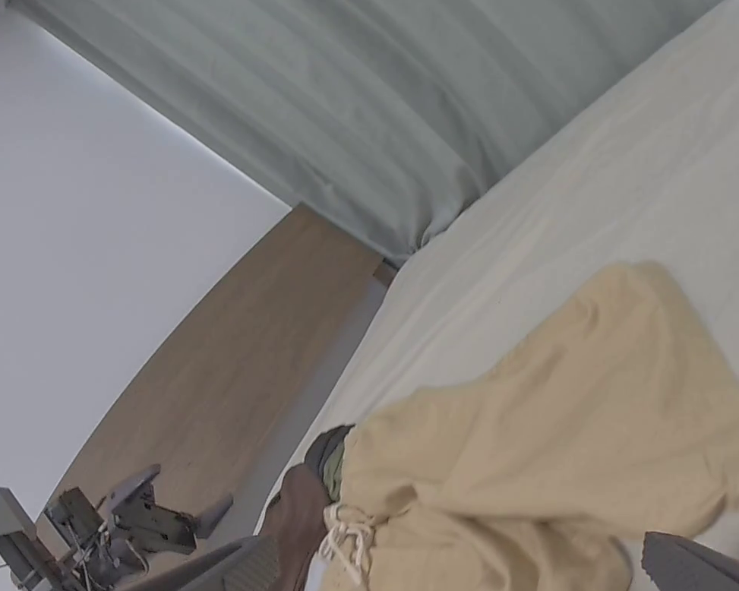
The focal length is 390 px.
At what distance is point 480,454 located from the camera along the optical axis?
0.25 m

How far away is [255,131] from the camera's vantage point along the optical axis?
4.626 ft

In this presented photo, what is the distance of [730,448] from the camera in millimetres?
118

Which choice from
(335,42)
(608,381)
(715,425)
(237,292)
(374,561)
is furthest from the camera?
(237,292)

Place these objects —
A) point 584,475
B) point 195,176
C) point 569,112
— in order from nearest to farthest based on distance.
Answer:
point 584,475, point 569,112, point 195,176

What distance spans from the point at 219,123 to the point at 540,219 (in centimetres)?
127.1

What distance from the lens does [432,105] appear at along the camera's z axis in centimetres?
111.0

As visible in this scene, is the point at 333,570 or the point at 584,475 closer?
the point at 584,475

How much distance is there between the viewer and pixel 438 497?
261 mm

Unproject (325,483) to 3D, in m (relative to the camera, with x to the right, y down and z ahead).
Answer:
(-0.075, 0.281, 0.566)

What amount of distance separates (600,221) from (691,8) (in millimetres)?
761

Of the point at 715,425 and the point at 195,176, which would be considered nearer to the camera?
the point at 715,425

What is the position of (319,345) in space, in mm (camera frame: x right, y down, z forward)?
(-162, 156, 1264)

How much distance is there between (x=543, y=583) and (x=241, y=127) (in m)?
1.57

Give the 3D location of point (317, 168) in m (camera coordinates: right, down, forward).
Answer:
(-0.193, -0.454, 1.421)

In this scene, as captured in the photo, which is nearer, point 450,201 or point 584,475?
point 584,475

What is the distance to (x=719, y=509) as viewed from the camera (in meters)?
0.11

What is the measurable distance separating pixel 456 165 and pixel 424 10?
0.45m

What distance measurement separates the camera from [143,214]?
1.31m

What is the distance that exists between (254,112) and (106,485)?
48.09 inches

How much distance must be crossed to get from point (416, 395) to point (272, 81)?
121.6 centimetres

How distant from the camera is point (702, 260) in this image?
227mm

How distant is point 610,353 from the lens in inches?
9.17
